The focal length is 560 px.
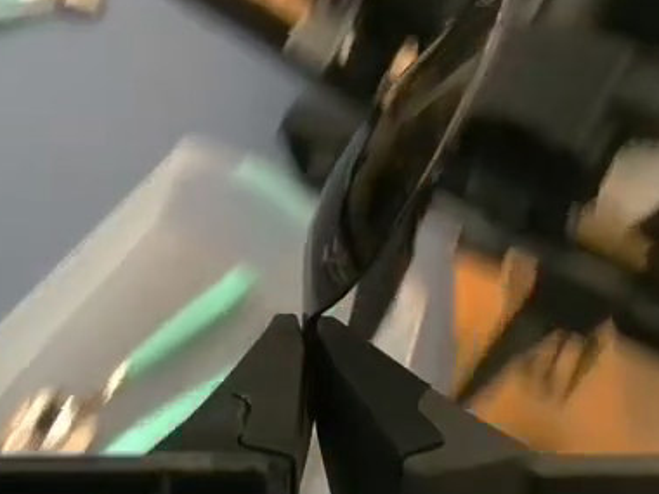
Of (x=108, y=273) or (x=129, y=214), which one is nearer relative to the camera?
(x=108, y=273)

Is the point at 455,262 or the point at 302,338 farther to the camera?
the point at 455,262

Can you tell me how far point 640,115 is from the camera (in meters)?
0.172

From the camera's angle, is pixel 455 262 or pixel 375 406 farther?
pixel 455 262

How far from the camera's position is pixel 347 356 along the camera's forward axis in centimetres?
8.6

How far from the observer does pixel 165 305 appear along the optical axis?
347 mm

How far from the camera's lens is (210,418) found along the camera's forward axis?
0.064 m

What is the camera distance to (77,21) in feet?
1.565

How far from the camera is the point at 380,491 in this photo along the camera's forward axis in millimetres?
66

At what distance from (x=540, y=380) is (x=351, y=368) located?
1.426 feet

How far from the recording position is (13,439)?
0.251 m

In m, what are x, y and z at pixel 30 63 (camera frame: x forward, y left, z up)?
(0.417, 0.238, 0.147)

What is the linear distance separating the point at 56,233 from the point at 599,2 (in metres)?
0.309

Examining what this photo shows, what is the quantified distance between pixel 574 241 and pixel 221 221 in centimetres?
25.8

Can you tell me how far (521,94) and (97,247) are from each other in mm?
273

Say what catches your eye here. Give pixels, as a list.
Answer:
- dark spoon [365,210]
- clear bin [70,314]

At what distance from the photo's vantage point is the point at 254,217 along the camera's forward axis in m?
0.437

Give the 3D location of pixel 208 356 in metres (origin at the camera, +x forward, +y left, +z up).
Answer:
(0.342, 0.075, -0.068)
